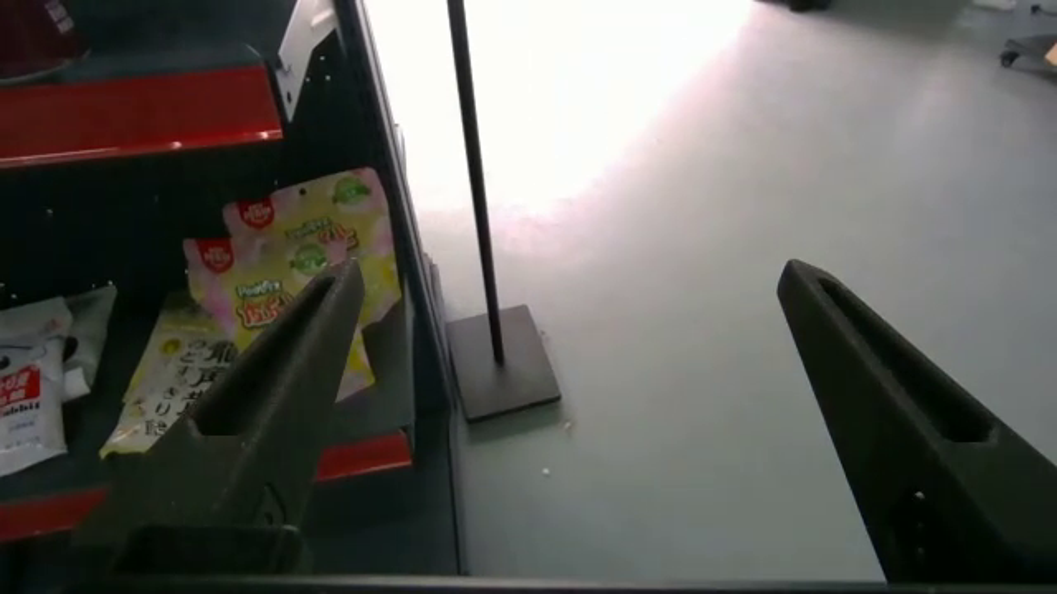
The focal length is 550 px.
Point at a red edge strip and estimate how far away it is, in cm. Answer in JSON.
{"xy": [192, 109], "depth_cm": 30.8}
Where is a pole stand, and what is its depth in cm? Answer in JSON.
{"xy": [504, 388], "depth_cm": 123.1}
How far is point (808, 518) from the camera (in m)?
1.081
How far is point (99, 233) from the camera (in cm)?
69.2
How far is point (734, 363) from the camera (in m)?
1.341
